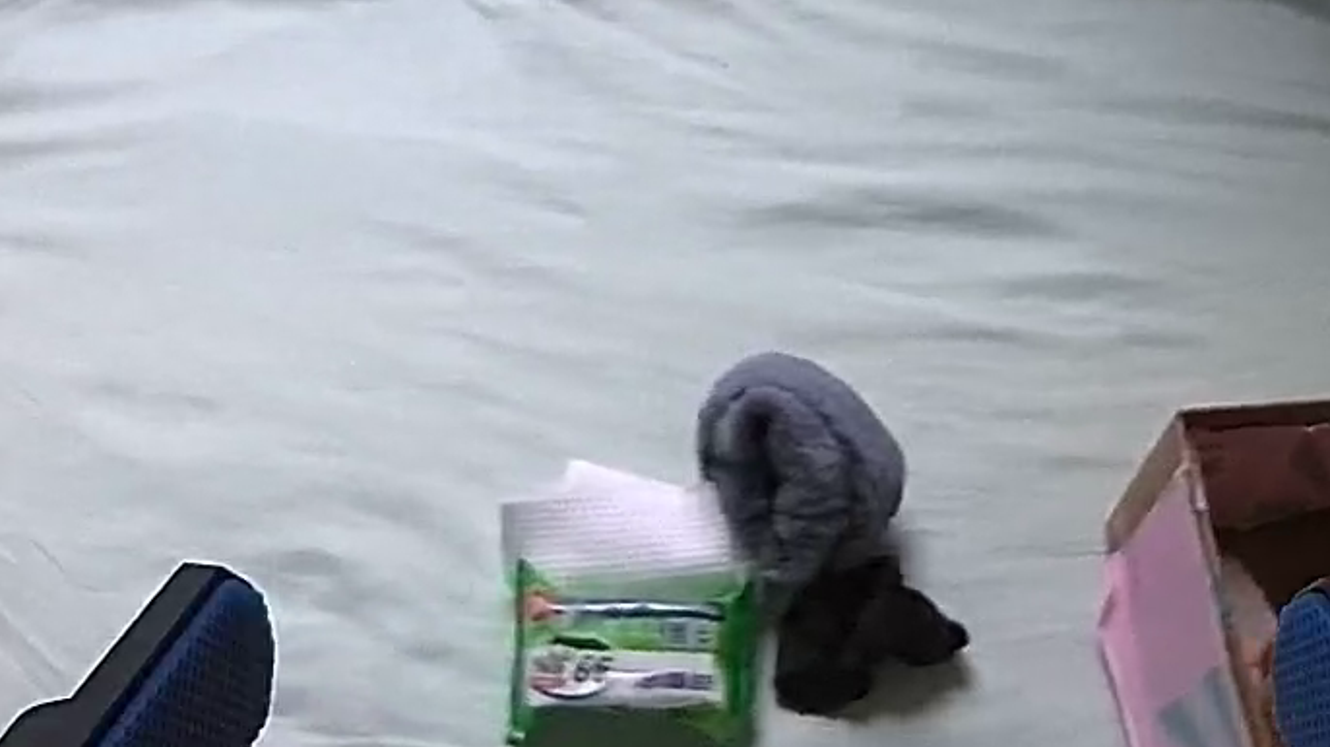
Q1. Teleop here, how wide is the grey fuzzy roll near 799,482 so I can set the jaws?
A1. around 3.1 inches

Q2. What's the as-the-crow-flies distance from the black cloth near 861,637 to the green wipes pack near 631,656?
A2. around 4.1 inches

